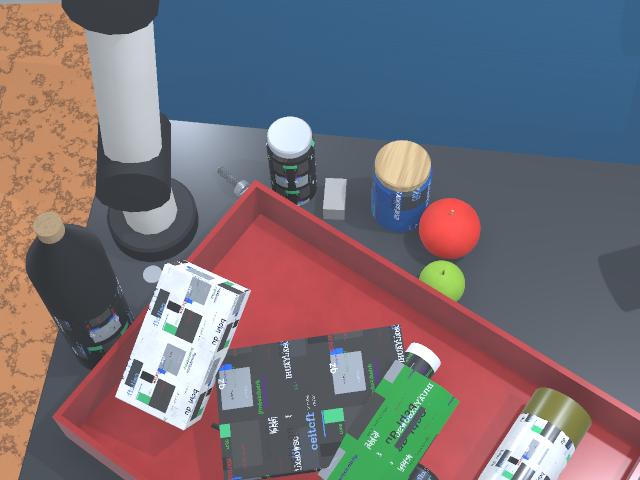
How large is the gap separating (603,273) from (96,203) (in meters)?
0.698

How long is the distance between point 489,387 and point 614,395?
15.6 cm

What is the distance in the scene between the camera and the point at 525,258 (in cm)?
146.1

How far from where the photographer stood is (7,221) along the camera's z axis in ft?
8.344

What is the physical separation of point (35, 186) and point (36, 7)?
55.1 centimetres

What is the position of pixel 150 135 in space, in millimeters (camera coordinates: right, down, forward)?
(-197, -122, 1270)

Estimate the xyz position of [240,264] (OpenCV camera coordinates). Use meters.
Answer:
(-0.107, 0.033, 1.465)

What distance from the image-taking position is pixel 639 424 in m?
1.281

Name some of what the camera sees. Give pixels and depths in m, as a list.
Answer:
- jar (401, 185): 1.381 m
- coin (152, 274): 1.462 m

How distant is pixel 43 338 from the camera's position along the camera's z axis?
2.399 m

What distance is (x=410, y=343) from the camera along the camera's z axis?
1404mm

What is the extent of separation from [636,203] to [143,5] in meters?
0.778

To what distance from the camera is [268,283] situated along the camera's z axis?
57.09 inches

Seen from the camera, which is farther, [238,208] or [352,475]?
[238,208]

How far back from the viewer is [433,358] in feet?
4.430

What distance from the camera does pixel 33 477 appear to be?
1336 millimetres

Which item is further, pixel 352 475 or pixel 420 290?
pixel 420 290

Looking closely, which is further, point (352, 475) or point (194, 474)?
point (194, 474)
